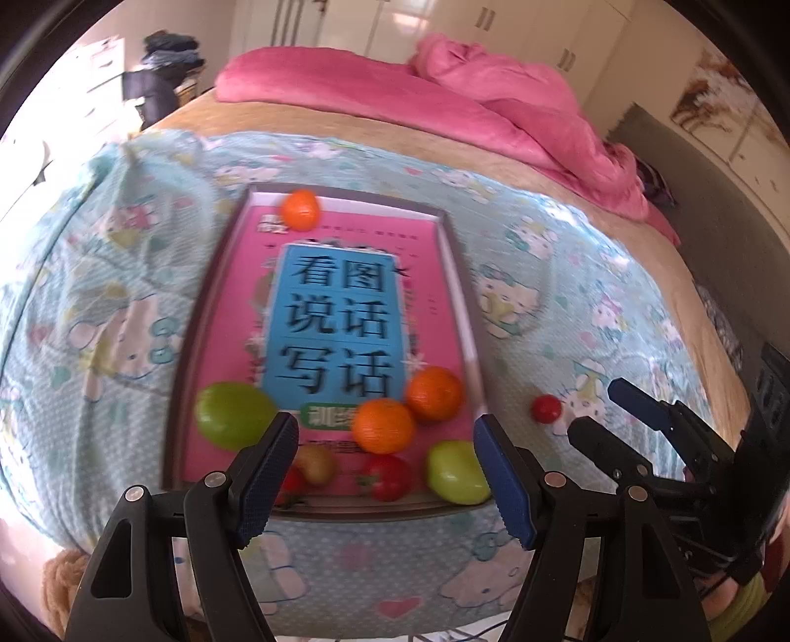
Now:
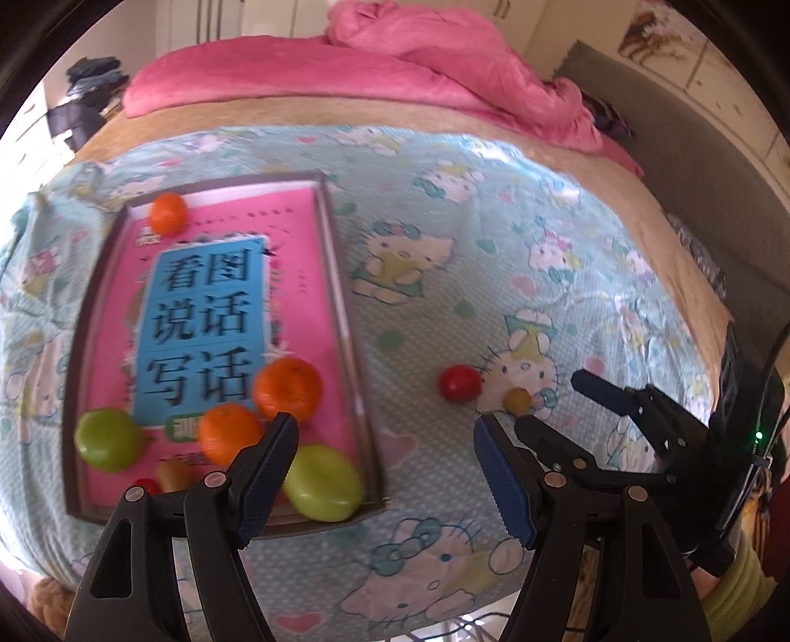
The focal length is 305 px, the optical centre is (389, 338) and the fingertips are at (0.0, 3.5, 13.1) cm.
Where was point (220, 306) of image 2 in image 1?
[360, 310]
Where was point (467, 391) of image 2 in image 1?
[551, 417]
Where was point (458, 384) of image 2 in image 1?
[546, 410]
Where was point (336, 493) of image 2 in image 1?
[478, 478]
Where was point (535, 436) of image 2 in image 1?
[592, 442]
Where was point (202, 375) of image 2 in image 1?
[343, 369]
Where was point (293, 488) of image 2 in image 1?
[438, 473]
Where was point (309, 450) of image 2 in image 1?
[460, 443]
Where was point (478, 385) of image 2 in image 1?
[559, 413]
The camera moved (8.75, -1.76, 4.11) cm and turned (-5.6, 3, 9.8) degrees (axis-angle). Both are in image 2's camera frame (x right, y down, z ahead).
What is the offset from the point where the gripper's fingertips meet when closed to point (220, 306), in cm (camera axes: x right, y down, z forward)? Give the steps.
Same point in image 1: (360, 310)
Lens distortion: too large to triangulate
Estimated depth ~ 20.9 cm
Right of the camera ~ -13.0 cm
Down from the camera ~ -2.4 cm
Offset = (right, down, depth) - fingertips = (-13.0, -2.4, 20.9) - (0.0, 3.5, 13.1) = (-13.0, -5.9, 7.8) cm
Would closing now pinch that exact spot? no
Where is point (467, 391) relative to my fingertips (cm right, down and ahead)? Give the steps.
Same point in image 1: (551, 417)
Lens distortion: too large to triangulate
Estimated depth ~ 21.5 cm
Right of the camera ~ 5.7 cm
Down from the camera ~ 3.9 cm
Offset = (right, down, depth) - fingertips = (5.7, 3.9, 21.5) - (0.0, 3.5, 13.1) = (5.7, 0.4, 8.4) cm
Would closing now pinch that exact spot? no
